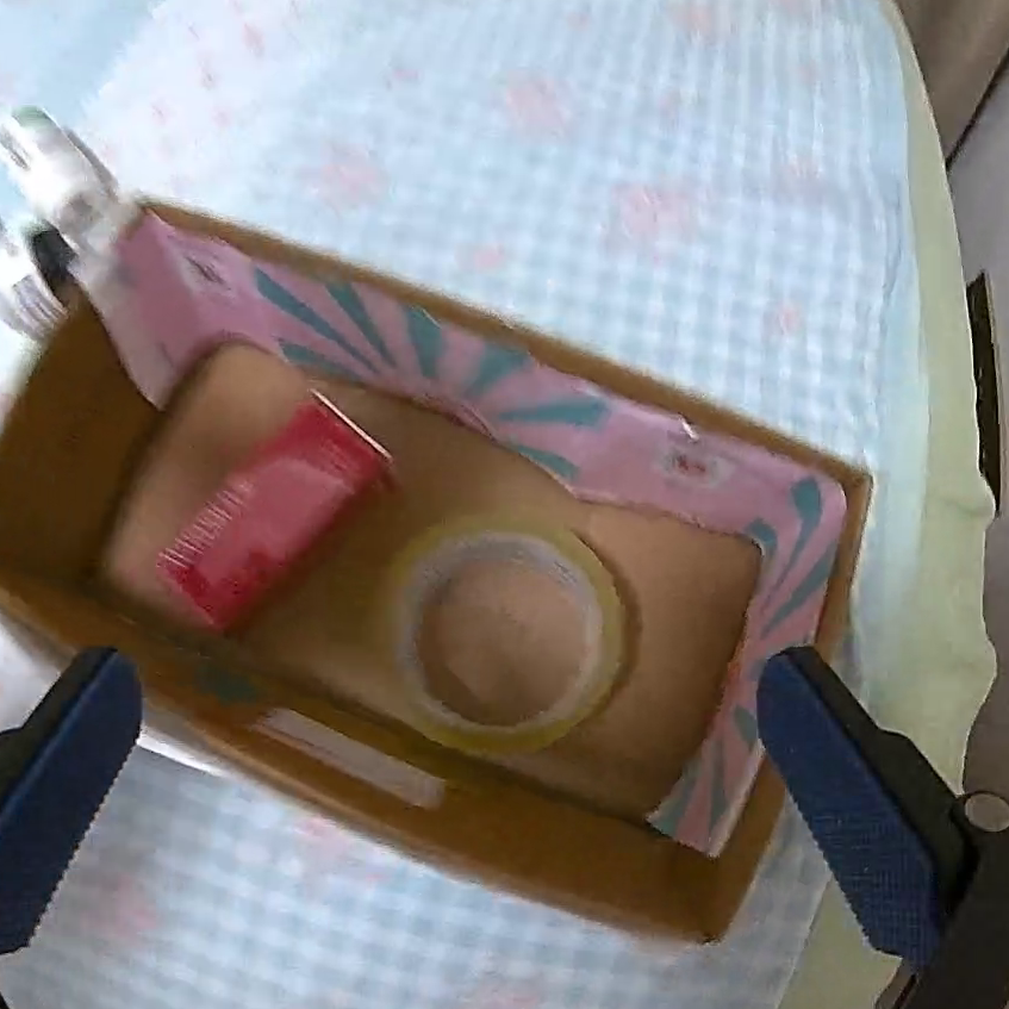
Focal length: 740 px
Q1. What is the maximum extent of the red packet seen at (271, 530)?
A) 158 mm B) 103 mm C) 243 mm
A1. B

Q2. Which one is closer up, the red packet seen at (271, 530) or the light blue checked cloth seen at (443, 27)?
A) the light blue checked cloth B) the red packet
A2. B

